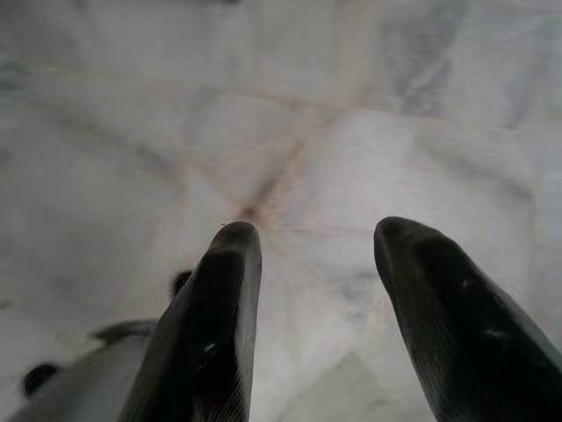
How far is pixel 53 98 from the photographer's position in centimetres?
81.8

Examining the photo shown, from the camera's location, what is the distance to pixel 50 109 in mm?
815

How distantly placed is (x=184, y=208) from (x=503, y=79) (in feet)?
2.481

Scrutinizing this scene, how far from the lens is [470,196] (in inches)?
29.77

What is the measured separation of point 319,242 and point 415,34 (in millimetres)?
519

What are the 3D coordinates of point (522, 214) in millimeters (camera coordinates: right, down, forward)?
(539, 17, 766)

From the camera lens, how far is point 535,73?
0.789m

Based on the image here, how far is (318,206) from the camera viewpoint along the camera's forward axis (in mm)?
681

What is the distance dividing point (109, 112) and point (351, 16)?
1.947 feet

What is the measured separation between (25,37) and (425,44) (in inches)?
36.55

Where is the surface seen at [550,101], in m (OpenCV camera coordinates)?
(0.619, -0.239, 0.788)

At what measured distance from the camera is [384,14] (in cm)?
78.9

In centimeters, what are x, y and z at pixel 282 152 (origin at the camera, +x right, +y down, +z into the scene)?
(0.9, -10.7, 69.4)

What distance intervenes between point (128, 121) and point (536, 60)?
0.935 meters

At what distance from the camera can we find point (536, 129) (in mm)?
784

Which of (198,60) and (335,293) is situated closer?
(335,293)

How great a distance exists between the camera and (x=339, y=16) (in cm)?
79.4

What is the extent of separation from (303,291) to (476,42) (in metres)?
0.675

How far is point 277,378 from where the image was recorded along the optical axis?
0.660 m

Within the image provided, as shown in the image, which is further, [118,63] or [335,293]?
[118,63]
